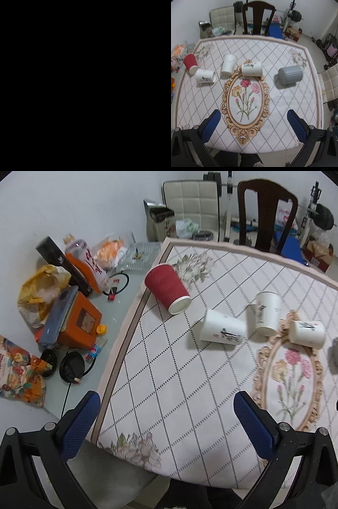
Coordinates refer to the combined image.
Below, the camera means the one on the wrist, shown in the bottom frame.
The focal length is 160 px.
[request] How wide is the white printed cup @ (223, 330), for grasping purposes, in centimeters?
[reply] 6cm
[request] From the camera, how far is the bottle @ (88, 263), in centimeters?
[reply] 38cm
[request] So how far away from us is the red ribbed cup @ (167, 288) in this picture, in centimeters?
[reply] 36cm
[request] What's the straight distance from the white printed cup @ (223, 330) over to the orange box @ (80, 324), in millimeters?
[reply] 334mm
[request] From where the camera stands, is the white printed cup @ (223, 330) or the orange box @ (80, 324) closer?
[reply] The white printed cup
